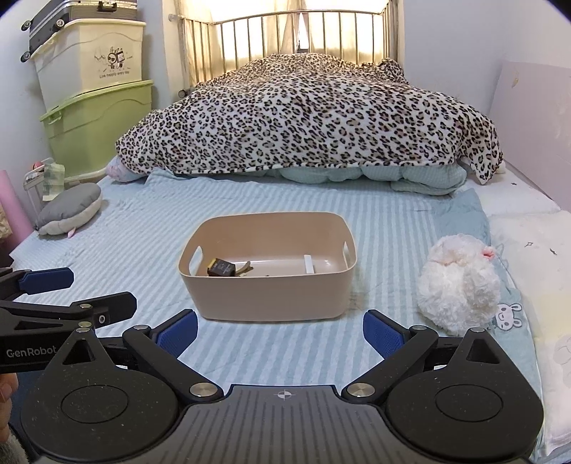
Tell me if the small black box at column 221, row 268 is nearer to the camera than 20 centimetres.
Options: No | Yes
No
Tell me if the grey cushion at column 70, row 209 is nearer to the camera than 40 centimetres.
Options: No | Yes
No
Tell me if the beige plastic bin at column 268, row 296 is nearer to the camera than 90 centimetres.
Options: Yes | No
Yes
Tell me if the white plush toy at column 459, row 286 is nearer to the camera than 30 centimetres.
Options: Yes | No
No
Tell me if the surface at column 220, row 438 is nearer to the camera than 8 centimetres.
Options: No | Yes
Yes
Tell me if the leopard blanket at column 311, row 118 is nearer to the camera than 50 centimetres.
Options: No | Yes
No
